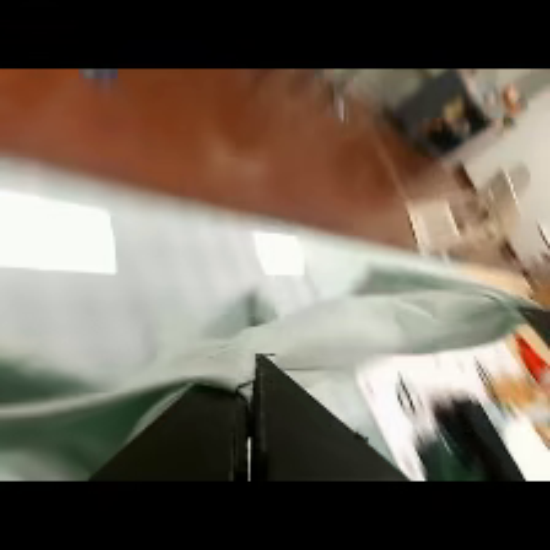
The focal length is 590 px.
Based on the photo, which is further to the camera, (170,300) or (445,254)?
(445,254)

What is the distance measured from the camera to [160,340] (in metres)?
0.740

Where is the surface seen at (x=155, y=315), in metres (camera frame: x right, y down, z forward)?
(-0.128, 0.039, 0.755)

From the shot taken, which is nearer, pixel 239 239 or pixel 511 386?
pixel 239 239

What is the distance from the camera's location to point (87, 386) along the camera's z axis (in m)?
0.622

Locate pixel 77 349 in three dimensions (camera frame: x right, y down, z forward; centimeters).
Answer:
(-19.4, 7.1, 64.1)

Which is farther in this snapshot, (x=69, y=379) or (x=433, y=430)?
(x=433, y=430)

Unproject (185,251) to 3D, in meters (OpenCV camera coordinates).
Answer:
(-0.104, -0.049, 0.865)

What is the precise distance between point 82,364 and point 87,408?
52mm

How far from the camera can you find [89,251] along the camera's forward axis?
72.0cm

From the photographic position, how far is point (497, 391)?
150.4cm

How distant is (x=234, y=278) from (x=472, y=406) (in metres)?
0.636

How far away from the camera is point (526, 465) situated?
1346mm

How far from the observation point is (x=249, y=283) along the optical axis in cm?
95.2

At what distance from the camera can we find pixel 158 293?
77.8 cm

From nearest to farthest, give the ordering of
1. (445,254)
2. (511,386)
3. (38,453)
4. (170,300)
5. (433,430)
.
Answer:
1. (38,453)
2. (170,300)
3. (433,430)
4. (511,386)
5. (445,254)

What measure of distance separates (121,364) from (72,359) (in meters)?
0.062

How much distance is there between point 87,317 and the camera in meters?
0.671

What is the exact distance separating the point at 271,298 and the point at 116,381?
15.05 inches

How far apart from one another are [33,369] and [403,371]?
2.636 feet

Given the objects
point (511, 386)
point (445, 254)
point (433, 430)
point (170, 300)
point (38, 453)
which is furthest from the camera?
point (445, 254)

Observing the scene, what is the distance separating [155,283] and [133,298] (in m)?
0.053

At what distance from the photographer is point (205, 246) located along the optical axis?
2.985ft
